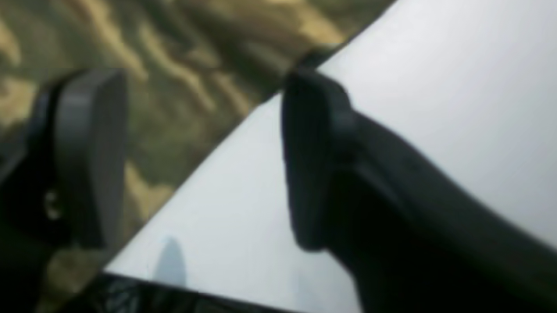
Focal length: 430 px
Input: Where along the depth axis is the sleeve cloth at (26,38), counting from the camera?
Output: 188 mm
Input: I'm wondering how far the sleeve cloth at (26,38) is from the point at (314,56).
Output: 138 mm
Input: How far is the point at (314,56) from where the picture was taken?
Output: 193 mm
